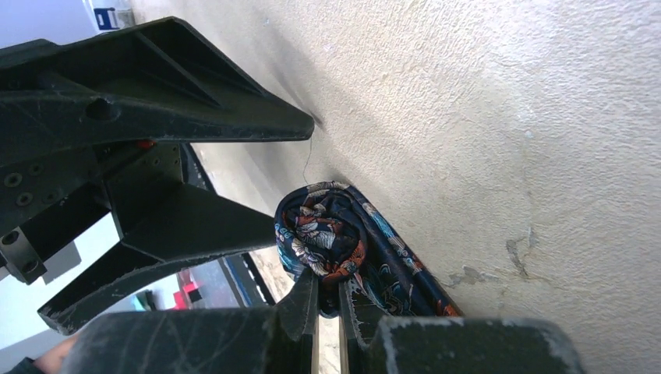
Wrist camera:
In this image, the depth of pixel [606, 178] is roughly 0.073 meters.
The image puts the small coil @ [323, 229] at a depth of 0.139 meters.
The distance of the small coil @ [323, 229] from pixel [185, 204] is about 0.110 meters.
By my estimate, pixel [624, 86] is 0.065 meters from the camera.
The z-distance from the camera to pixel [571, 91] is 0.073 meters.
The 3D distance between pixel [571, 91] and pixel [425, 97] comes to 0.041 meters.
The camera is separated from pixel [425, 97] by 0.105 meters.
